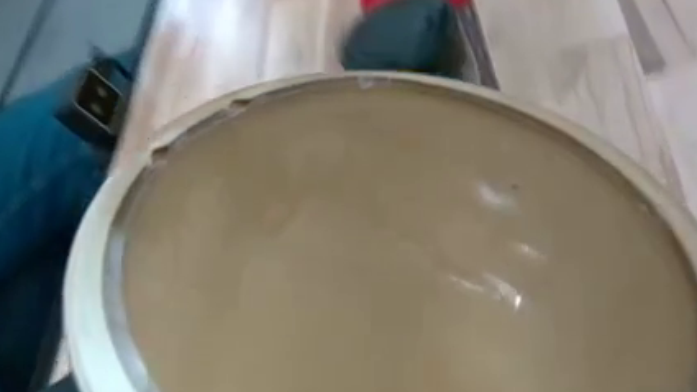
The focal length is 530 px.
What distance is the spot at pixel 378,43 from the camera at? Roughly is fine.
8 in.
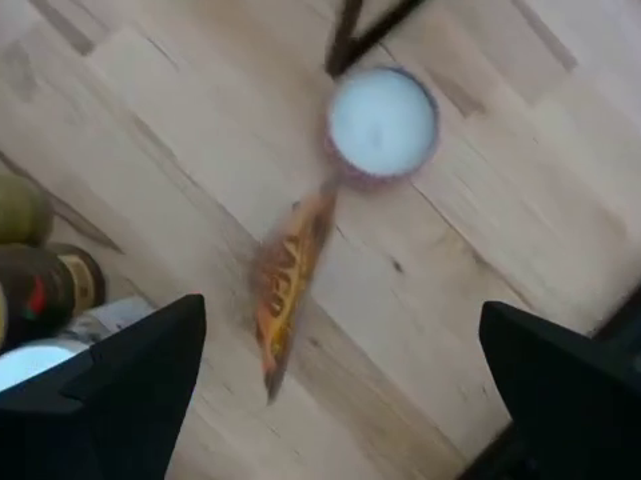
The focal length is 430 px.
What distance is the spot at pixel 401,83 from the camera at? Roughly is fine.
9 in.
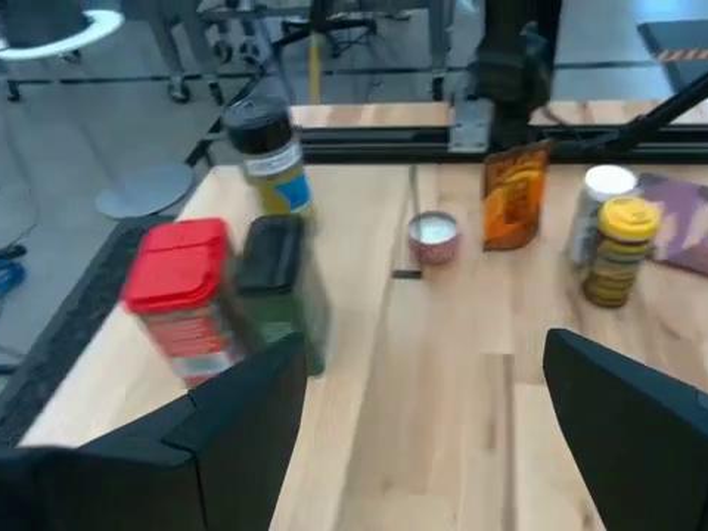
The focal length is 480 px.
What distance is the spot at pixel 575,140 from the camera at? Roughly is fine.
25 in.
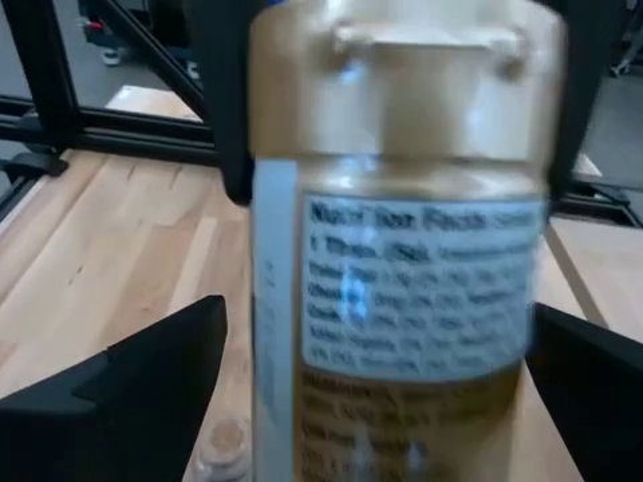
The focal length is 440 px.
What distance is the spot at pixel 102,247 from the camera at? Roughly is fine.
17 in.
